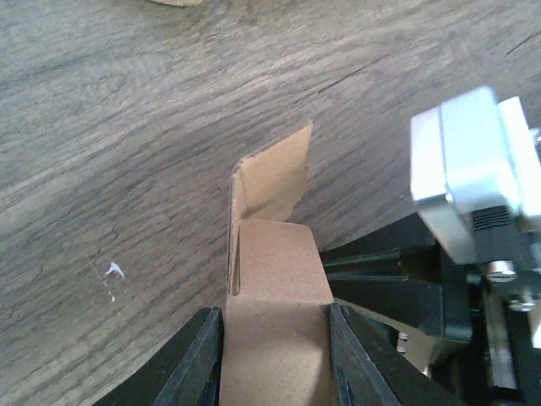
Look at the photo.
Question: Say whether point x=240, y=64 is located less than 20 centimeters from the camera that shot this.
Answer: nope

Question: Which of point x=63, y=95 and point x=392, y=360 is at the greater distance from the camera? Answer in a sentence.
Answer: When point x=63, y=95 and point x=392, y=360 are compared by camera distance, the farther is point x=63, y=95.

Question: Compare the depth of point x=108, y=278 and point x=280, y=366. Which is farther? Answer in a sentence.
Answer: As for point x=108, y=278 and point x=280, y=366, the farther away is point x=108, y=278.

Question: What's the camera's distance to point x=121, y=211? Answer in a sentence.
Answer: The distance between the lens and point x=121, y=211 is 20.9 centimeters.

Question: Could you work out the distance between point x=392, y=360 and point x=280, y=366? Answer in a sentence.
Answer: The distance from point x=392, y=360 to point x=280, y=366 is 3.2 centimeters.

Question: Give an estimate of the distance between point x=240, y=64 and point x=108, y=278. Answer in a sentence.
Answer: Measured point to point, point x=240, y=64 and point x=108, y=278 are 17.5 centimeters apart.

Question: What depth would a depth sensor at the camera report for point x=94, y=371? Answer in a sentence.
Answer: The distance between the lens and point x=94, y=371 is 18.8 centimeters.

